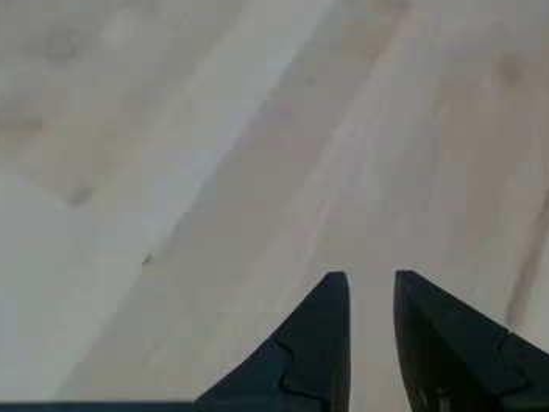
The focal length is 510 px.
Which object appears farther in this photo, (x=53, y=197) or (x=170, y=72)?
(x=170, y=72)

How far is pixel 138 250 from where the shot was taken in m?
0.28

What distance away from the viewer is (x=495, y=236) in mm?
309

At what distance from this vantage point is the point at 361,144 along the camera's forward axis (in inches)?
12.64

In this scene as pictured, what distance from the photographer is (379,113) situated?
1.086 feet

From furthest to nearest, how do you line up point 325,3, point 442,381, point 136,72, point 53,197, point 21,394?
1. point 325,3
2. point 136,72
3. point 53,197
4. point 21,394
5. point 442,381

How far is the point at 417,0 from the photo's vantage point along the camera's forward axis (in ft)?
1.22

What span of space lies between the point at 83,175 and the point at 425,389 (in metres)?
0.25

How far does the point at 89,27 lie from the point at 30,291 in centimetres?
16.7

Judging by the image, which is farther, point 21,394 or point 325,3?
point 325,3

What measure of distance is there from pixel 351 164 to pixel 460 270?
9.3 cm

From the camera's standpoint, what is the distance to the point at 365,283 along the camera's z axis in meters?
0.29

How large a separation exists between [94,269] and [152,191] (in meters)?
0.05

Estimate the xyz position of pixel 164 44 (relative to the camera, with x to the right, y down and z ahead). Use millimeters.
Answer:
(-70, -104, 330)

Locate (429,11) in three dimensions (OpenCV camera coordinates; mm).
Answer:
(117, -147, 369)

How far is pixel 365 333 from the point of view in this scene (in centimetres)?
27.9

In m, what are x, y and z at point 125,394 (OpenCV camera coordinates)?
(-0.072, 0.092, 0.256)

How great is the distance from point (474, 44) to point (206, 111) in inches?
8.13

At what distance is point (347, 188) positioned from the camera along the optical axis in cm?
30.9

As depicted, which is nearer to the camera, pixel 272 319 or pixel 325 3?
pixel 272 319

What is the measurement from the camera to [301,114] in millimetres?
323

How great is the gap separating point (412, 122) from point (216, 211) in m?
0.14

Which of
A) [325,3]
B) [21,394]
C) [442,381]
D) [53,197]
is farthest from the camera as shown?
[325,3]
